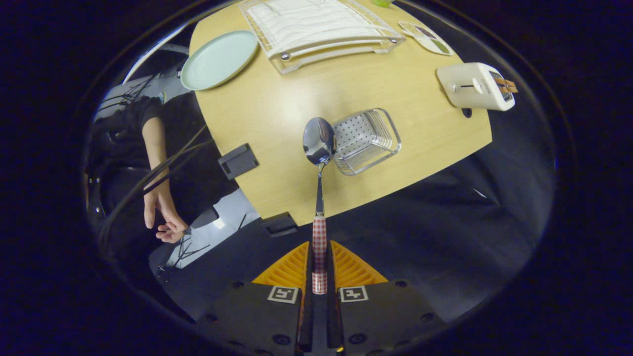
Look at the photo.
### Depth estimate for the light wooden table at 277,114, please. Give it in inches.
Roughly 10 inches.

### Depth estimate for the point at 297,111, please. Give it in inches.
Roughly 10 inches.

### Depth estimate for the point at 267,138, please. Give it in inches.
Roughly 11 inches.

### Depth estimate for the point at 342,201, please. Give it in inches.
Roughly 14 inches.

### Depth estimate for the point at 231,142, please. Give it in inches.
Roughly 11 inches.

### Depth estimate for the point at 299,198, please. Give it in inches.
Roughly 13 inches.

